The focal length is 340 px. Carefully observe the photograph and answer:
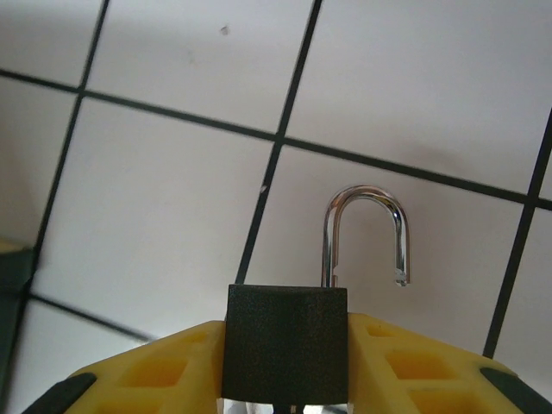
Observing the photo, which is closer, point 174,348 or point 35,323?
point 174,348

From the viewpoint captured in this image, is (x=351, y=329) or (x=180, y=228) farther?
(x=180, y=228)

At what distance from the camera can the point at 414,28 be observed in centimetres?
13.6

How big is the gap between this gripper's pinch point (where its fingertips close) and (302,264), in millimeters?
50

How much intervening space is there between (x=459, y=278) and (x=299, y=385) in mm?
84

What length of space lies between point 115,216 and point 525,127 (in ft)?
0.572

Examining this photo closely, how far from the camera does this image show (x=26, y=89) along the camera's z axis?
16.7 centimetres

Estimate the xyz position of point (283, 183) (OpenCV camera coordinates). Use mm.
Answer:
(3, -11, 143)

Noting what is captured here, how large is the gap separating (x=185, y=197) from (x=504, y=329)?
0.138 m

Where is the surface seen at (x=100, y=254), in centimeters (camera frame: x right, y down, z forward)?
(-8.1, 2.0, 15.6)

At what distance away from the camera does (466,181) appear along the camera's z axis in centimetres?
13.1

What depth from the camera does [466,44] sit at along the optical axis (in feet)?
0.436

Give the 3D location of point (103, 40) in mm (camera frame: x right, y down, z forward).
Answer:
(-82, -81, 160)

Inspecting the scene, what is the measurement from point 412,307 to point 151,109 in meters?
0.140

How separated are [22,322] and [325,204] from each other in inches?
6.05

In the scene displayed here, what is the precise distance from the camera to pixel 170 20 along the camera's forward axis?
0.508 feet

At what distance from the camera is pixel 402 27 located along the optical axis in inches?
5.40

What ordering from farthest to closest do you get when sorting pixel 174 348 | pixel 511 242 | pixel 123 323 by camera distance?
pixel 123 323 > pixel 511 242 > pixel 174 348

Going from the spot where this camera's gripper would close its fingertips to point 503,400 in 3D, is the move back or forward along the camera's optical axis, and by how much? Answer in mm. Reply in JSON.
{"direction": "back", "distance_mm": 39}

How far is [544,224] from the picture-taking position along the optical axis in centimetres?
12.6

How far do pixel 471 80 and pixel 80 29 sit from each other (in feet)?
0.581

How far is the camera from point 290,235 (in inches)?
5.57

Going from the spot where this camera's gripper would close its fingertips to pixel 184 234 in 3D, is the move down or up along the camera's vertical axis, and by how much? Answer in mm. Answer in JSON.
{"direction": "up", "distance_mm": 24}

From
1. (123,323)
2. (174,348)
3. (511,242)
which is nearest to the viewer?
(174,348)

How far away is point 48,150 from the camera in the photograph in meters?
0.163

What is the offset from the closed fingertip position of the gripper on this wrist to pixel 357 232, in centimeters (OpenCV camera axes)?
(3.1, -2.6, 4.4)
